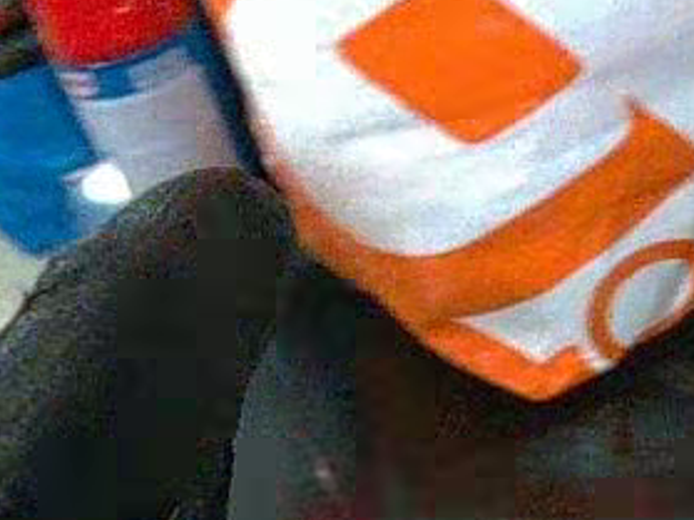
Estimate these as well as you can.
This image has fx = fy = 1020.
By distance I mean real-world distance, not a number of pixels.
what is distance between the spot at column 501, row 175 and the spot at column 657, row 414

0.129 m

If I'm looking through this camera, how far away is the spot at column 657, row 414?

0.400 m

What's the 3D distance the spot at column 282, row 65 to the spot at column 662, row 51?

0.127 m

